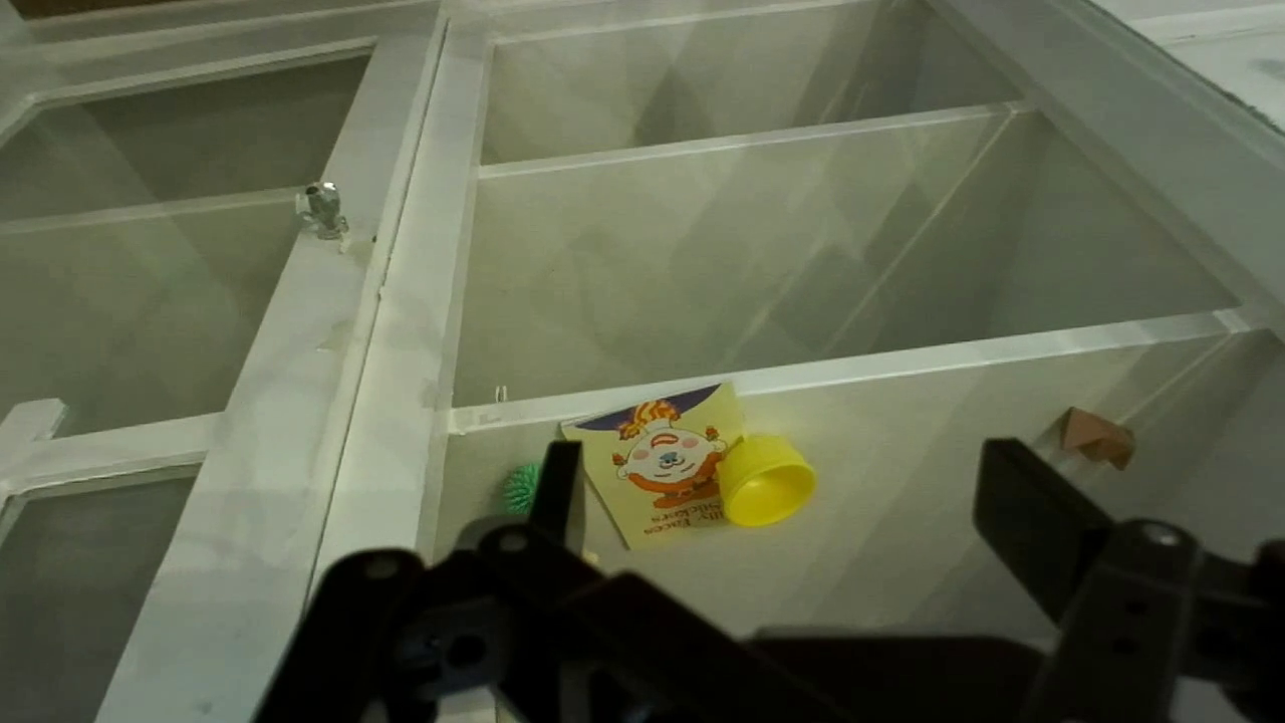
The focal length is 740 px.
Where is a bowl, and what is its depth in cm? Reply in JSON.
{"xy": [756, 475], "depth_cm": 42.4}
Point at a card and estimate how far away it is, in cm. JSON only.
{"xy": [659, 456], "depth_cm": 45.7}
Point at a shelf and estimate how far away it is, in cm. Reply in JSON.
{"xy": [888, 542], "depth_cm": 56.6}
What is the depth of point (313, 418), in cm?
37.8
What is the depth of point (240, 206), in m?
0.616
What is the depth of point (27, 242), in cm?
62.0
